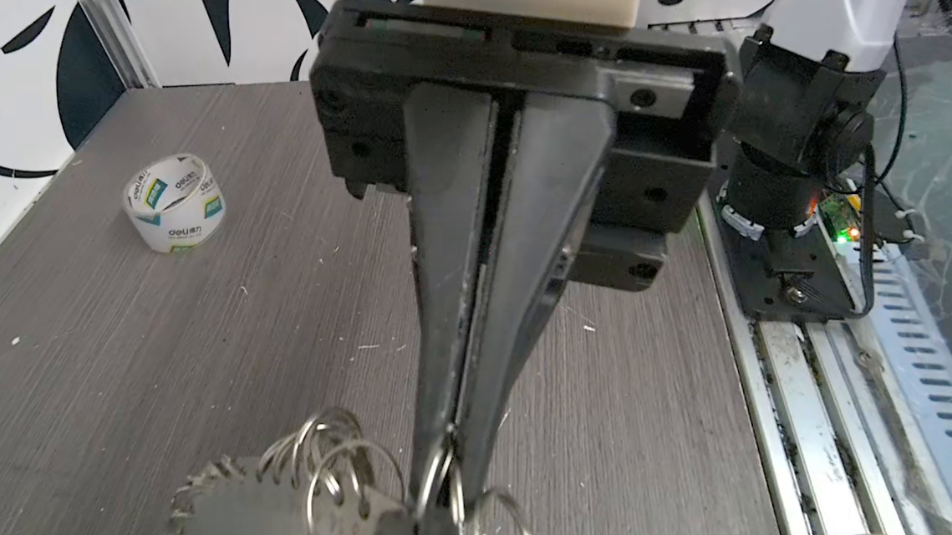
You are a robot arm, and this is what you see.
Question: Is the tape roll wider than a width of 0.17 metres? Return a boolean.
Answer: False

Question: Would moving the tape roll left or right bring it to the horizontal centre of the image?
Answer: right

